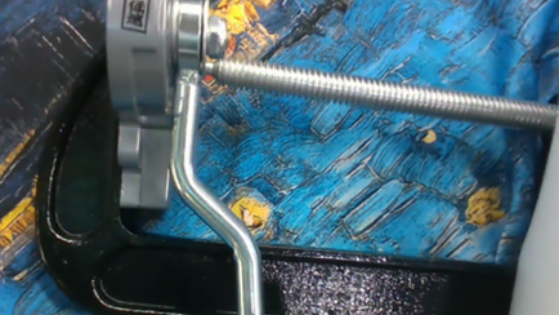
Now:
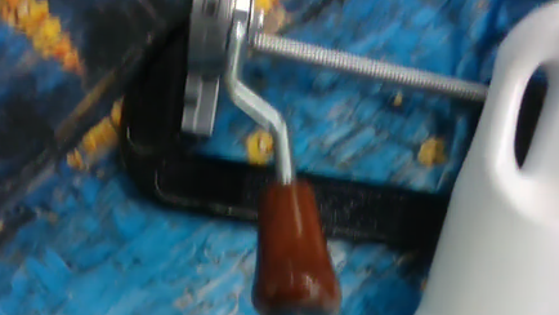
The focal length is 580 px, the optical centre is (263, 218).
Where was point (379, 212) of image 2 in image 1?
[419, 299]
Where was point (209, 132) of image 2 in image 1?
[163, 202]
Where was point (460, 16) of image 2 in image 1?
[505, 15]
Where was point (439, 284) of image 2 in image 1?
out of view
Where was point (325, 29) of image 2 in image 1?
[322, 48]
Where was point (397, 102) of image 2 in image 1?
[429, 141]
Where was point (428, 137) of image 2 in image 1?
[477, 186]
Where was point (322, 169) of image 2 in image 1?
[334, 244]
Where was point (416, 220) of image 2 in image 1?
[474, 306]
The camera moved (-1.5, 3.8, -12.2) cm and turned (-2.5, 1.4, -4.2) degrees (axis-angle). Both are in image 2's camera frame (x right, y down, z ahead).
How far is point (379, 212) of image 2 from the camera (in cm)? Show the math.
Same point in image 1: (419, 299)
Lens distortion: small
Without the rotation = (419, 299) rotated by (2.5, -1.4, 4.2) degrees = (398, 283)
Parallax in y = 283 − 212 = 71 px
Pixels from centre = 283 − 218 = 65 px
Depth = (focal length × move down − pixels from centre × move ahead) / parallax = (580 × 3.8 − 65 × (-12.2)) / 71 = (2204 − (-793)) / 71 = 2997 / 71 = 42.2 cm
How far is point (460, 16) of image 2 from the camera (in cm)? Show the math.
Same point in image 1: (505, 15)
Lens distortion: small
Without the rotation = (505, 15) rotated by (2.5, -1.4, 4.2) degrees = (507, 6)
Parallax in x = 507 − 460 = 47 px
Pixels from centre = 507 − 263 = 244 px
Depth = (focal length × move right − pixels from centre × move ahead) / parallax = (580 × (-1.5) − 244 × (-12.2)) / 47 = (-870 − (-2976.8)) / 47 = 2106.8 / 47 = 44.8 cm
